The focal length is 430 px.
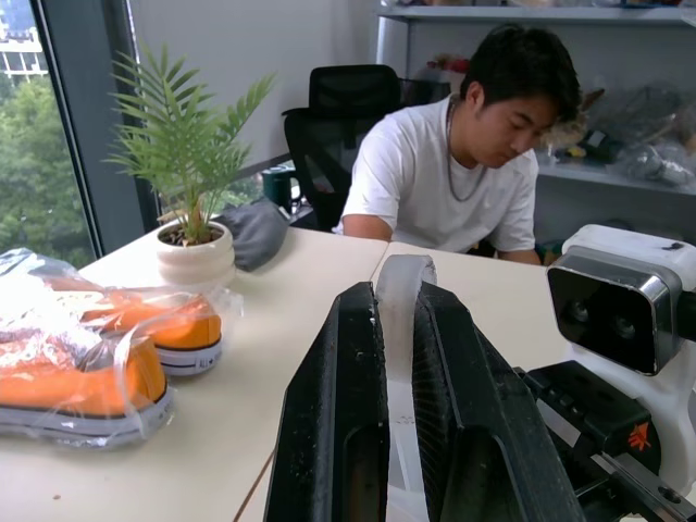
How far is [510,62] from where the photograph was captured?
0.768 m

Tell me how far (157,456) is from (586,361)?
0.302m

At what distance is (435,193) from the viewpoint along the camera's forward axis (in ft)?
3.137

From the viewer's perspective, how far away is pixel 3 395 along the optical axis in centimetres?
31.5

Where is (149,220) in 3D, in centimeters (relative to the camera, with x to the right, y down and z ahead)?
(-44.4, -9.8, 95.5)

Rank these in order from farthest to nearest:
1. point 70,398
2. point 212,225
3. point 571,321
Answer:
point 212,225 → point 70,398 → point 571,321

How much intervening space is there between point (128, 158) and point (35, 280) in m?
0.145

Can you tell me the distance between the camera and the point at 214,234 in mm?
516

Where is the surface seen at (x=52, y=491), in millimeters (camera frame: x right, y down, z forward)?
(-204, 158, 292)

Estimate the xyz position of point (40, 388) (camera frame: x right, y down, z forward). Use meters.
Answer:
(-0.230, 0.094, 0.316)

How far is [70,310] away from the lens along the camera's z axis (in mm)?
342

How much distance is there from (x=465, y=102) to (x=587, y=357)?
787mm

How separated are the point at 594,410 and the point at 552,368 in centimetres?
2.6

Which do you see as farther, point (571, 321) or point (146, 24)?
point (146, 24)

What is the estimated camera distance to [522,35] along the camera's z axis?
30.61 inches

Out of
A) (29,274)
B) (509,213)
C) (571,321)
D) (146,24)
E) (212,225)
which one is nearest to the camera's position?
(571,321)

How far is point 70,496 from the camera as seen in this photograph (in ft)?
0.951

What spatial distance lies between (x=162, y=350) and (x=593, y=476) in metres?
0.334

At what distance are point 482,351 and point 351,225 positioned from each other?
31.36 inches

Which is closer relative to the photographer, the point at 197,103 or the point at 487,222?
the point at 197,103

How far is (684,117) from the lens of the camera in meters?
1.372

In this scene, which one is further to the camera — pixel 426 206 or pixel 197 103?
pixel 426 206

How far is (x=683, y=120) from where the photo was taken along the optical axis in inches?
53.92
